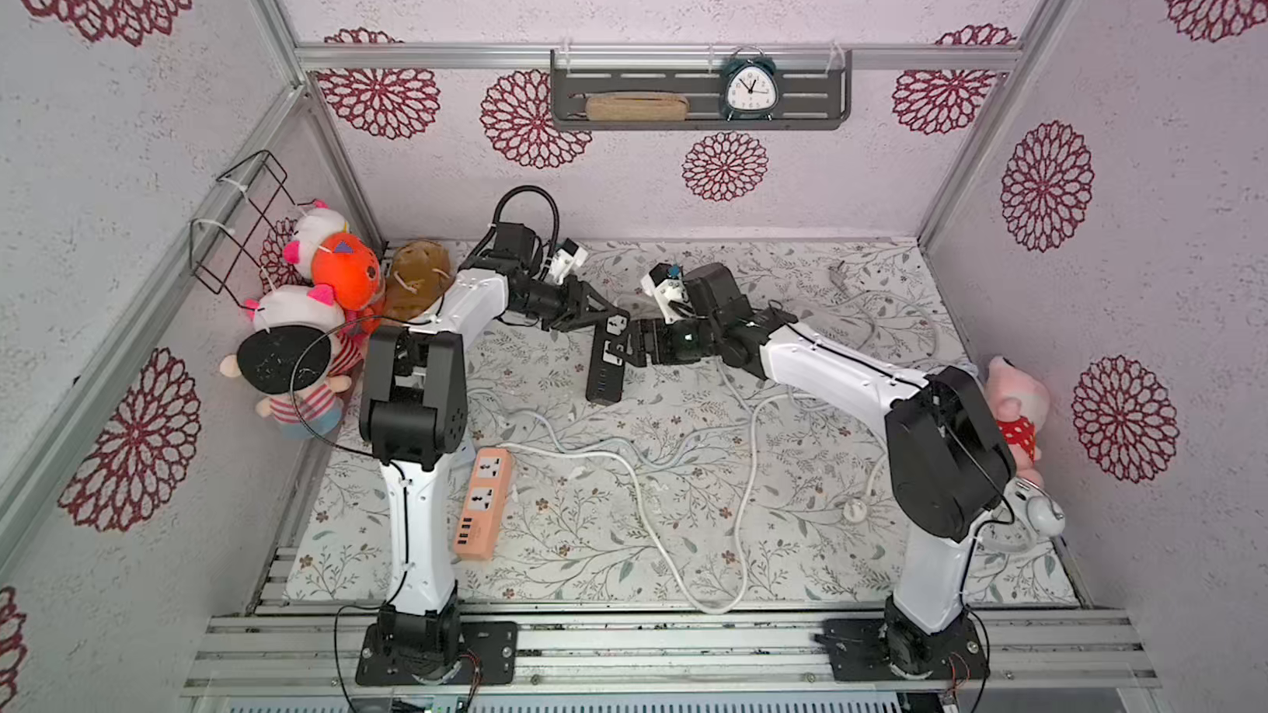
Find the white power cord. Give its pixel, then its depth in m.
(629, 463), 0.921 m
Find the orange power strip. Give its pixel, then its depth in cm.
(478, 527), 83.1 cm
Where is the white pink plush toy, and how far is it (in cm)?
(318, 224), 97.1 cm
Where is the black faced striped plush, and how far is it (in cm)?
(301, 373), 79.6 cm
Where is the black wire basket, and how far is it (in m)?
(252, 206), 0.812 m
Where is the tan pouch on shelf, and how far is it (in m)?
(604, 106), 0.901 m
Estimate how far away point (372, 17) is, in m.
0.914
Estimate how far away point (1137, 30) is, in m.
0.771
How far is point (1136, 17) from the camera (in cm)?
76.8
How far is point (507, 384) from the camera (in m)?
1.020
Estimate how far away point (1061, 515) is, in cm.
75.1
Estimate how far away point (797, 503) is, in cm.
88.5
